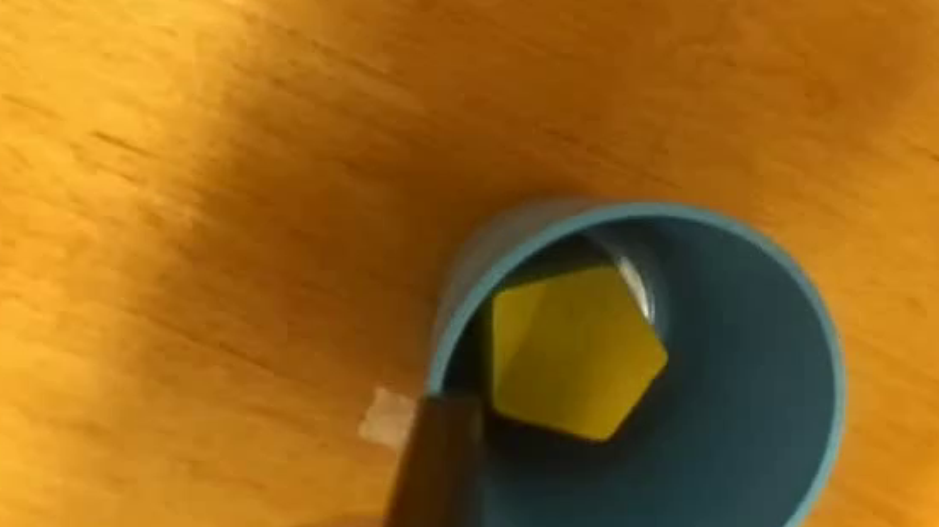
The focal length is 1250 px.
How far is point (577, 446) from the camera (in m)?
0.28
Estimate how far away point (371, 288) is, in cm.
30.2
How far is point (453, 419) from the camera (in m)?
0.15
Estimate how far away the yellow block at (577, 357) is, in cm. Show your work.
Actual size ≈ 3.7 cm
Edges: (574, 270), (580, 438)
Apparent size = √((580 − 574)² + (438 − 270)²) = 168 px
Distance = focal length × actual size ÷ apparent size = 1250 × 3.7 ÷ 168 = 27.5 cm
